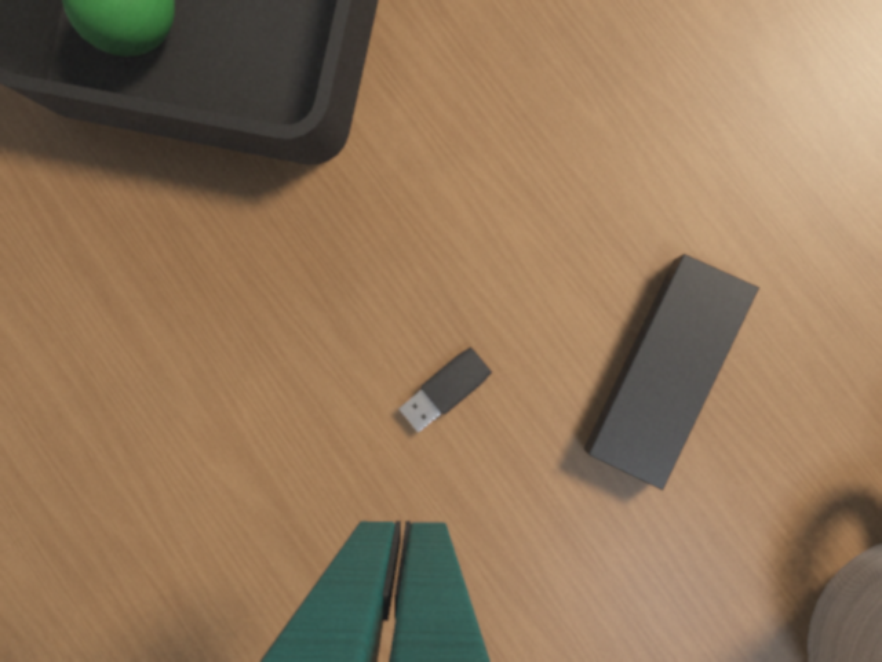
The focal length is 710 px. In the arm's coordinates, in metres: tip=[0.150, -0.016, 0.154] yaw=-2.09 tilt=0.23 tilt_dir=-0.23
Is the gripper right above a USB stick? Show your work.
USB stick: pixel (445, 389)
Going straight down, the gripper lands at: (448, 449)
Offset right in the picture ~ -0.001 m
Offset up in the picture ~ 0.024 m
Picture right, in the arm's axes = (cos(yaw), sin(yaw)) = (cos(-2.09), sin(-2.09)) = (-0.496, -0.868)
Picture up, in the arm's axes = (-sin(yaw), cos(yaw)) = (0.868, -0.496)
Move = offset right * picture right + offset up * picture up = -0.001 * (-0.496, -0.868) + 0.024 * (0.868, -0.496) = (0.021, -0.011) m
New position = tip + move = (0.150, -0.016) + (0.021, -0.011) = (0.171, -0.027) m
Distance to move = sqrt(0.021**2 + (-0.011)**2) = 0.024 m
Lined up (within 0.02 m)? 0.024 >= 0.02, so no
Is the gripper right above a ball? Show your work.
Ball: pixel (121, 24)
Going straight down, the gripper lands at: (448, 449)
Offset right in the picture ~ -0.120 m
Offset up in the picture ~ 0.157 m
Picture right, in the arm's axes = (cos(yaw), sin(yaw)) = (cos(-2.09), sin(-2.09)) = (-0.496, -0.868)
Picture up, in the arm's axes = (-sin(yaw), cos(yaw)) = (0.868, -0.496)
Move = offset right * picture right + offset up * picture up = -0.120 * (-0.496, -0.868) + 0.157 * (0.868, -0.496) = (0.196, 0.026) m
New position = tip + move = (0.150, -0.016) + (0.196, 0.026) = (0.346, 0.010) m
Distance to move = sqrt(0.196**2 + 0.026**2) = 0.198 m
Lined up (within 0.02 m)? 0.198 >= 0.02, so no
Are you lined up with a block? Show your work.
Block: pixel (670, 370)
Going straight down, the gripper lands at: (448, 449)
Offset right in the picture ~ 0.081 m
Offset up in the picture ~ 0.033 m
Picture right, in the arm's axes = (cos(yaw), sin(yaw)) = (cos(-2.09), sin(-2.09)) = (-0.496, -0.868)
Picture up, in the arm's axes = (-sin(yaw), cos(yaw)) = (0.868, -0.496)
Move = offset right * picture right + offset up * picture up = 0.081 * (-0.496, -0.868) + 0.033 * (0.868, -0.496) = (-0.012, -0.087) m
New position = tip + move = (0.150, -0.016) + (-0.012, -0.087) = (0.138, -0.103) m
Distance to move = sqrt((-0.012)**2 + (-0.087)**2) = 0.088 m
Lined up (within 0.02 m)? 0.088 >= 0.02, so no
